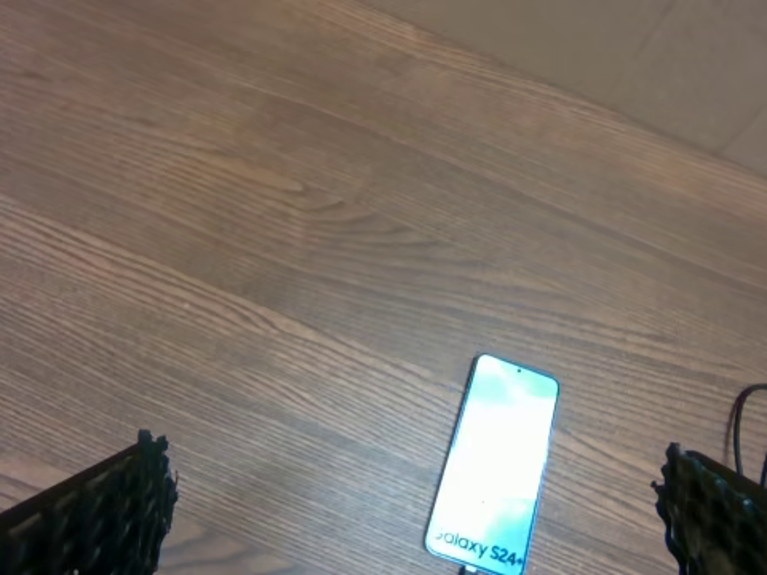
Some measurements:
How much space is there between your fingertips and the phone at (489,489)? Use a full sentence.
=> The gap between the jaw tips and the phone at (489,489) is about 329 millimeters.
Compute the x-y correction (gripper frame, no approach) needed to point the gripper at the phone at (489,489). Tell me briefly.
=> The gripper should go 52 millimeters right and 241 millimeters down.
